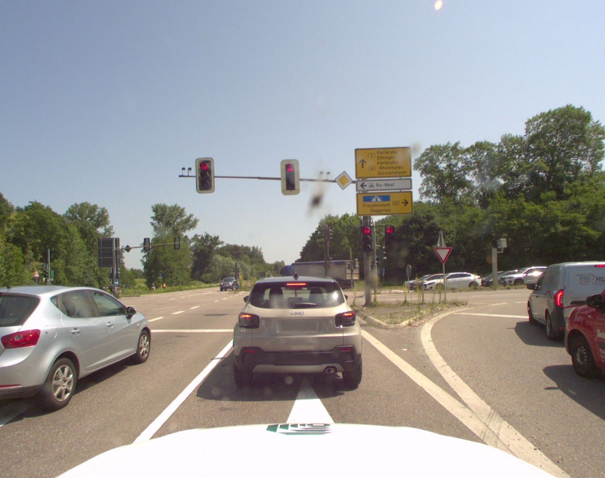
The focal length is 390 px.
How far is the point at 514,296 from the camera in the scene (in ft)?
71.5

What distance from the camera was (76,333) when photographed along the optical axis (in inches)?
190

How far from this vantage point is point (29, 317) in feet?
13.8

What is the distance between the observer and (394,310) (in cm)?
1503

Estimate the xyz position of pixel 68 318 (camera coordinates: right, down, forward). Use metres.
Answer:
(-2.93, 0.98, 4.72)

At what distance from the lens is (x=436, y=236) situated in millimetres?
54200

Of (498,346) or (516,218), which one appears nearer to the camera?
(498,346)

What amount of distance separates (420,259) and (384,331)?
4551 centimetres

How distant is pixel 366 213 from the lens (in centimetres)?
1702

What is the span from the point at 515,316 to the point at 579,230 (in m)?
39.4

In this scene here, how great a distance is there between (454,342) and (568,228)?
148 feet

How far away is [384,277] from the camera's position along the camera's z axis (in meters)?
59.1

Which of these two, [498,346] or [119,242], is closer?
[498,346]

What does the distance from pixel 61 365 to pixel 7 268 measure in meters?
59.5

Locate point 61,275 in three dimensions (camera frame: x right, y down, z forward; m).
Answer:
(-47.67, 7.19, 75.45)

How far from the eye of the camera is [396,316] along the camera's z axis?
12.7m

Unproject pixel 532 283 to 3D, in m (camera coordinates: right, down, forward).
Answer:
(6.49, 1.27, 11.11)

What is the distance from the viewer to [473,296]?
898 inches

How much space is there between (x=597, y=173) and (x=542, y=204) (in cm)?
1832

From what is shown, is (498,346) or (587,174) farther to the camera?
(587,174)

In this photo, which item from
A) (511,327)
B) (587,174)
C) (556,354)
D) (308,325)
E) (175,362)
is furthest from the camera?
(587,174)

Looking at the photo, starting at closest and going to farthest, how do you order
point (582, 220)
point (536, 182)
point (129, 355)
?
point (129, 355) → point (582, 220) → point (536, 182)

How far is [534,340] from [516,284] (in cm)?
2268
